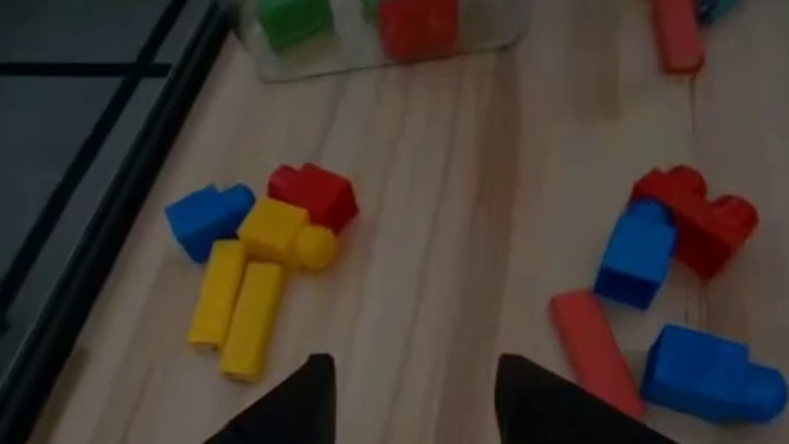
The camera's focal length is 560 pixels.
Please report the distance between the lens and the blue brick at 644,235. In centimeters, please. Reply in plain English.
From the lens, the blue brick at 644,235 is about 30.7 cm away.
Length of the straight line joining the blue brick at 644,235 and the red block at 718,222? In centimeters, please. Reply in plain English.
The 3D distance between the blue brick at 644,235 and the red block at 718,222 comes to 4.0 cm.
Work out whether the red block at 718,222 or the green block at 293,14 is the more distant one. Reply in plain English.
Comparing the green block at 293,14 and the red block at 718,222, the more distant object is the green block.
